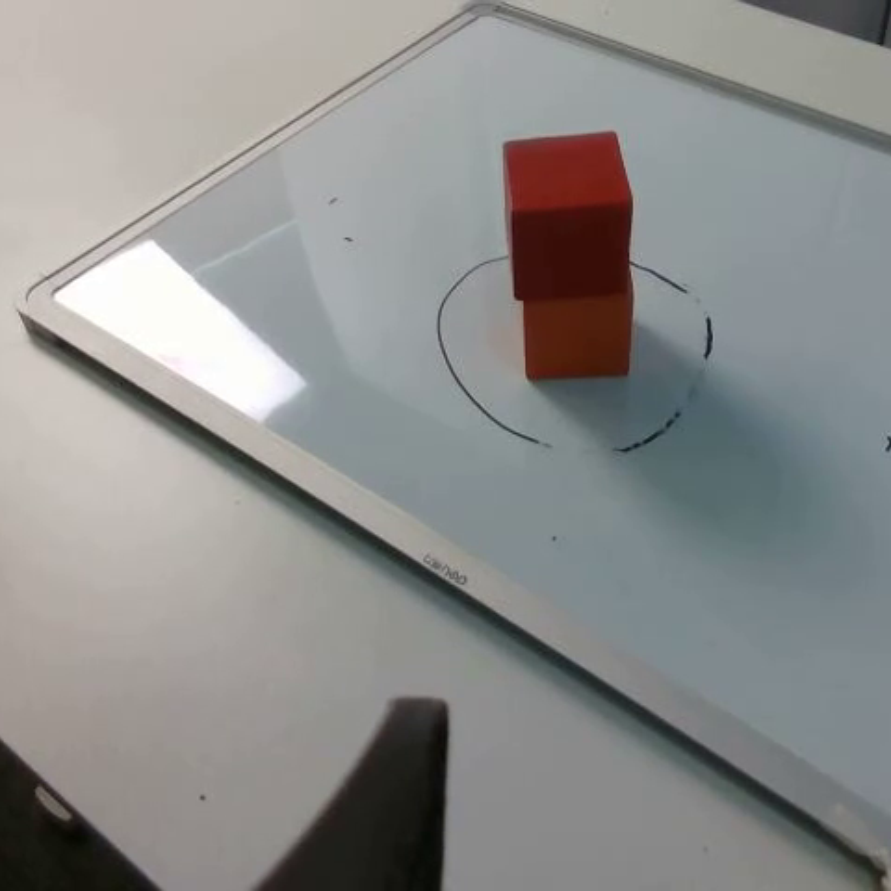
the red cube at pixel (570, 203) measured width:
51 millimetres
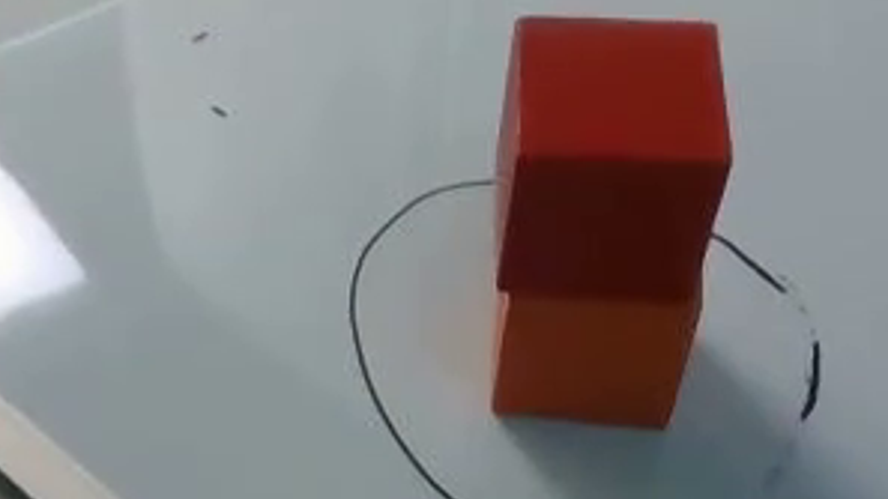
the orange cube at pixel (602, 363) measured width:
49 millimetres
